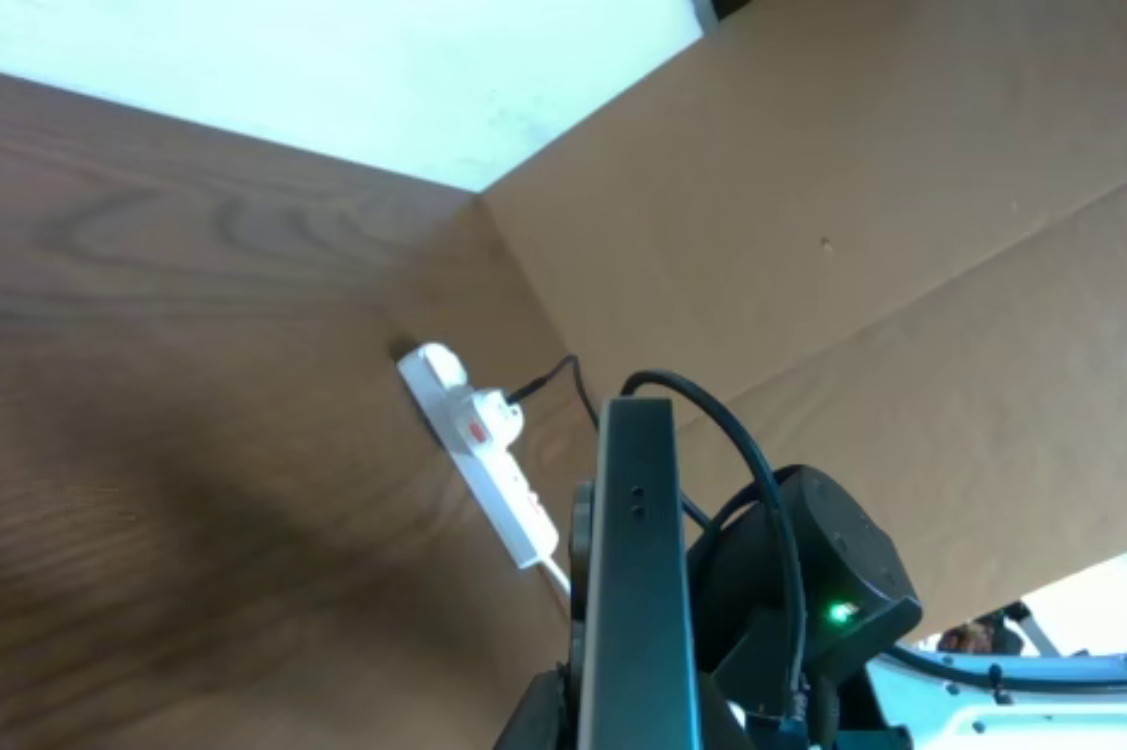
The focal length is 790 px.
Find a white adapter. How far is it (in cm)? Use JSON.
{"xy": [475, 422], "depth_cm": 66.2}
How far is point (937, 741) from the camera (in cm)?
32.4
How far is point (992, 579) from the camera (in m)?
0.982
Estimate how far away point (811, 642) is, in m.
0.268
